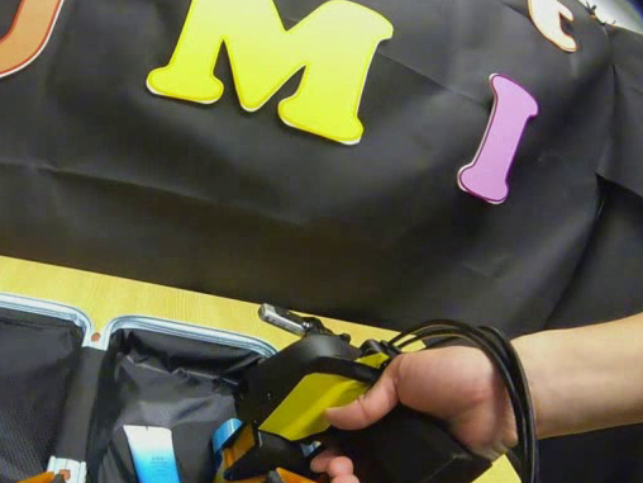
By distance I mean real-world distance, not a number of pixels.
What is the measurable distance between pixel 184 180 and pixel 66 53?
288 mm

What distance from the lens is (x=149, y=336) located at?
1.370 feet

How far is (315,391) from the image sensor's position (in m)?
0.216

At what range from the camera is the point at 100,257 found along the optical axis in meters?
0.574

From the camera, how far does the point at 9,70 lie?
403mm

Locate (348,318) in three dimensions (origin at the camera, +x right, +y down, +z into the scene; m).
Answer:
(0.060, 0.175, 0.816)

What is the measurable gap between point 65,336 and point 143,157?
0.321m

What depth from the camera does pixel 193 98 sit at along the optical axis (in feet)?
1.755

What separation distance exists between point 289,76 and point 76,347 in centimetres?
52.0

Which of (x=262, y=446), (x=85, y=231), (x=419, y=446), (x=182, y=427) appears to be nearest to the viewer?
(x=419, y=446)

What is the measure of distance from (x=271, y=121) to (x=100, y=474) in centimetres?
56.4

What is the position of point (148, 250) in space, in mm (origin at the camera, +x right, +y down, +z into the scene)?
(-276, 12, 603)

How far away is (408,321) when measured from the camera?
33.99 inches

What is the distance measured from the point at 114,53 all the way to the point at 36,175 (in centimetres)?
24.1

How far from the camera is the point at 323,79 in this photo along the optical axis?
1.955ft

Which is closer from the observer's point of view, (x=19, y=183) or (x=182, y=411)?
(x=182, y=411)

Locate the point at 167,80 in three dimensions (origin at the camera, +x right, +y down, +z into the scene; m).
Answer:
(-0.195, -0.273, 0.510)

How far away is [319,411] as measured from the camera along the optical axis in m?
0.220

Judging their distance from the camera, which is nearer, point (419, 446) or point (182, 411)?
point (419, 446)

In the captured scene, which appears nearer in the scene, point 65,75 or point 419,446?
point 419,446

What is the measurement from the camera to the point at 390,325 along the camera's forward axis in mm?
858

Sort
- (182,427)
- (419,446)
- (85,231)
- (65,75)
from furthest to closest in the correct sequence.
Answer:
(85,231) > (65,75) > (182,427) > (419,446)

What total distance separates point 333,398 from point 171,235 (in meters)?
0.473
